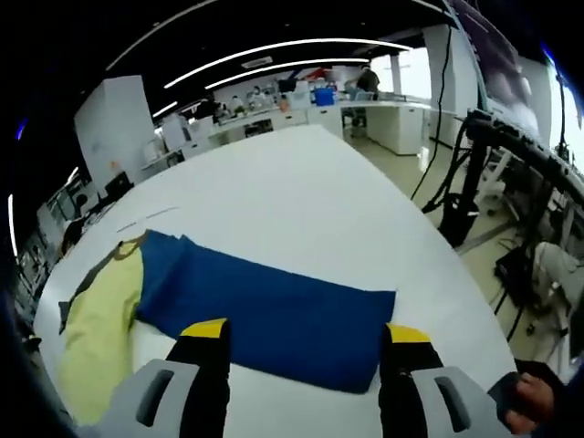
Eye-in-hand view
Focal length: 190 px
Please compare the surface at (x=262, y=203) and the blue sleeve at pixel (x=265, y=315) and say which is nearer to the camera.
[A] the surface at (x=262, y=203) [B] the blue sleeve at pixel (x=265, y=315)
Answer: [B] the blue sleeve at pixel (x=265, y=315)
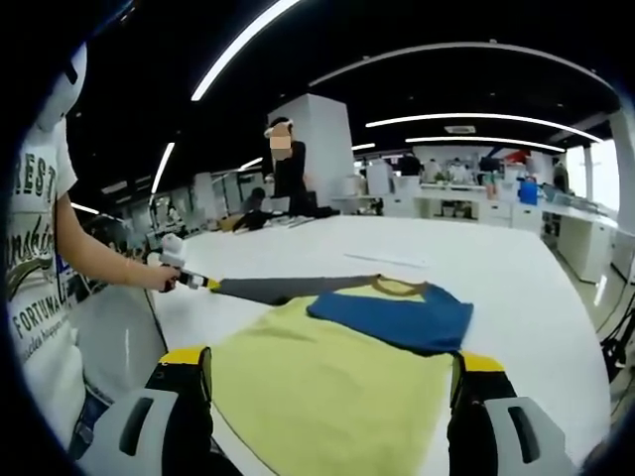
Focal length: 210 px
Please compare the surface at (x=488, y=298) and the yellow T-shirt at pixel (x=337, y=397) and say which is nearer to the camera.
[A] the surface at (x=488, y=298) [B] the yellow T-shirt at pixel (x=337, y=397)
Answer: [B] the yellow T-shirt at pixel (x=337, y=397)
